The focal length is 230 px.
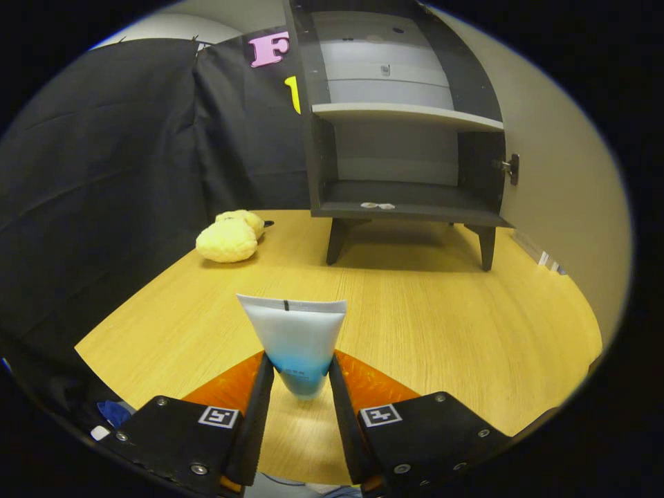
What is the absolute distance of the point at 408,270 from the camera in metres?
0.406

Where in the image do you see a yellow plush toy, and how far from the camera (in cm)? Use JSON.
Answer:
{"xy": [230, 236], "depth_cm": 42.2}

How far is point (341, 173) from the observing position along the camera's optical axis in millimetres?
567

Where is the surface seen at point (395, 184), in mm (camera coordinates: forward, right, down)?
(519, 157, -180)

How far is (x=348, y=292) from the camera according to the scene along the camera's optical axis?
1.169 ft

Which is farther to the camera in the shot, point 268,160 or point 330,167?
point 268,160

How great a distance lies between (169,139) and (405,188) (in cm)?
91.0

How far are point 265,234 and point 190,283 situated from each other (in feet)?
0.857

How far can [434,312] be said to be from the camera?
0.984ft

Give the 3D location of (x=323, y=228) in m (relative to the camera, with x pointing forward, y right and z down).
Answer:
(0.612, -0.023, -0.064)

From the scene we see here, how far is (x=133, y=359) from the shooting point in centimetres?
18.9

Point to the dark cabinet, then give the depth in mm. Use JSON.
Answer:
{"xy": [401, 118], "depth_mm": 350}

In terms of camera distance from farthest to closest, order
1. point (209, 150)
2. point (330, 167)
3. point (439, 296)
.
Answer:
point (209, 150) > point (330, 167) > point (439, 296)

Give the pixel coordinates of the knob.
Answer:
(510, 167)

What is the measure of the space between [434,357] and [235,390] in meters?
0.236

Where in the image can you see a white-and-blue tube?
[294,338]

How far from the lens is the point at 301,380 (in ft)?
0.387

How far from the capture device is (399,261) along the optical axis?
1.446 ft

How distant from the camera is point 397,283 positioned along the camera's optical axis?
0.372 meters

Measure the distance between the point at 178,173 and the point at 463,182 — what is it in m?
0.995

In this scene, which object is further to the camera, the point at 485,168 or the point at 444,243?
the point at 444,243
